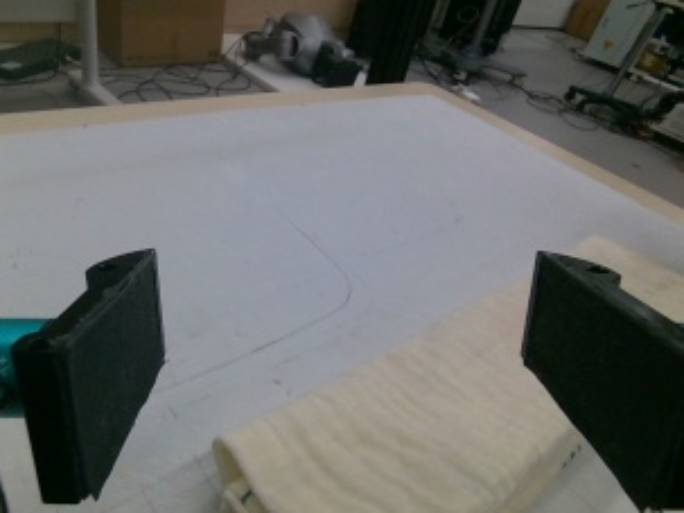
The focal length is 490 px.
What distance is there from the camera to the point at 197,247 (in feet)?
0.850

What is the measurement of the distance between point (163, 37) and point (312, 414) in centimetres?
238.3

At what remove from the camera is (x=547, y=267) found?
100mm

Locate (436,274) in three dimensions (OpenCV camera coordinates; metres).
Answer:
(0.055, 0.011, 0.294)

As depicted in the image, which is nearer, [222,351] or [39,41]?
[222,351]

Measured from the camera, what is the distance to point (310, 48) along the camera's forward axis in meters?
2.371

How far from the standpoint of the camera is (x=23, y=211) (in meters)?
0.246

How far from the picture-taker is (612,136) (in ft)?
9.724

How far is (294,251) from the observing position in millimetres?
277

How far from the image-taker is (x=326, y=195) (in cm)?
33.6

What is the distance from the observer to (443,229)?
34.0 cm

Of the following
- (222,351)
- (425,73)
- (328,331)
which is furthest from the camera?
(425,73)

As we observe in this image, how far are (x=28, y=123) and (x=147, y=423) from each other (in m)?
0.271

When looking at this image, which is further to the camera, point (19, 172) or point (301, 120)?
point (301, 120)

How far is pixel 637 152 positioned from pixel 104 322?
10.737 feet

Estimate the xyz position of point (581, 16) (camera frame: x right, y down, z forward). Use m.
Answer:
(2.176, -2.193, 4.672)

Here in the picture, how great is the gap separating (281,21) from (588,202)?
235.4 cm

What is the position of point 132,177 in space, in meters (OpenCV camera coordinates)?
(-0.132, -0.050, 0.297)

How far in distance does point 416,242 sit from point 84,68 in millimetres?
1807

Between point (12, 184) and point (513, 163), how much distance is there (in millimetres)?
403

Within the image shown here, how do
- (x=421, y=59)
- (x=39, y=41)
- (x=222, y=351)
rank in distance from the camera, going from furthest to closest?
(x=421, y=59)
(x=39, y=41)
(x=222, y=351)

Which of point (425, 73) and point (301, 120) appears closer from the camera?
point (301, 120)

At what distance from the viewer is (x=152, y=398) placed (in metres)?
0.182
